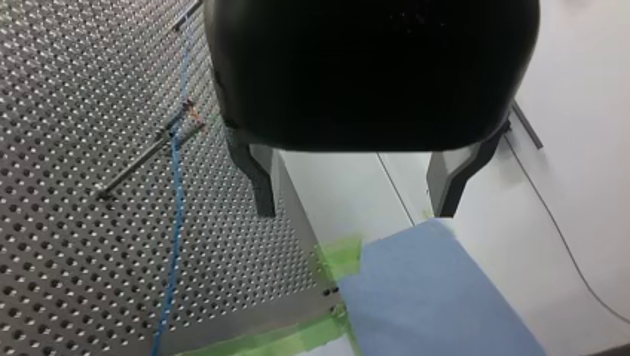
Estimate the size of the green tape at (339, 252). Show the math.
Actual size ≈ 7.3 cm
Edges: (322, 264), (360, 252)
Size in the image = sqrt((360 - 322)^2 + (264 - 252)^2) = 40 px
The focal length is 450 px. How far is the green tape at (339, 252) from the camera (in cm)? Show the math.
Depth = focal length * actual size / size in the image = 450 * 7.3 / 40 = 82.1 cm
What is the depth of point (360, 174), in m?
1.29
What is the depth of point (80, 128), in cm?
53.9
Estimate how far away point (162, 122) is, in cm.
65.9
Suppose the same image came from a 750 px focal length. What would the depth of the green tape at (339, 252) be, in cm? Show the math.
Depth = focal length * actual size / size in the image = 750 * 7.3 / 40 = 136.9 cm
